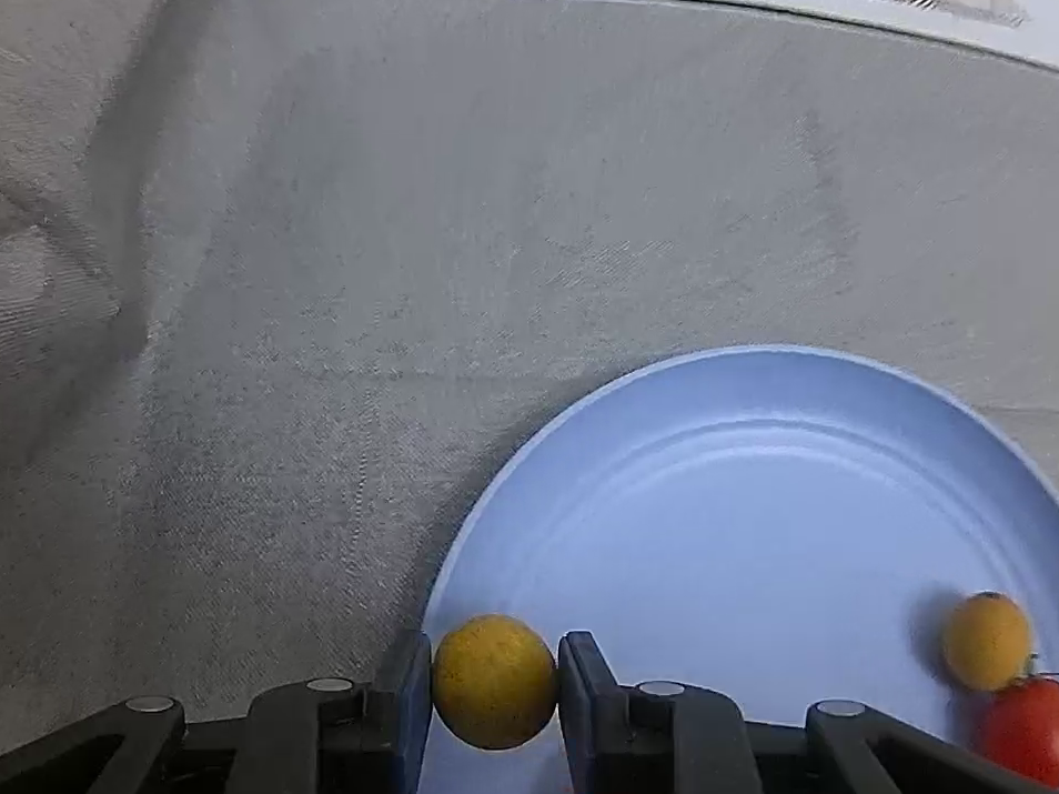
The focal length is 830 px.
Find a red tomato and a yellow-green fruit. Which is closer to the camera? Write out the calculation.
Red tomato: at (1031, 733), depth: about 17.2 cm
Yellow-green fruit: at (495, 677), depth: about 12.7 cm
Compare the depths: 12.7 < 17.2
Answer: yellow-green fruit
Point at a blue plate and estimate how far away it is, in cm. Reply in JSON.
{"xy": [759, 522], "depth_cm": 21.5}
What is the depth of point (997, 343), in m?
0.253
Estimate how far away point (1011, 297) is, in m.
0.261
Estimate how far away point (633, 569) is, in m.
0.210
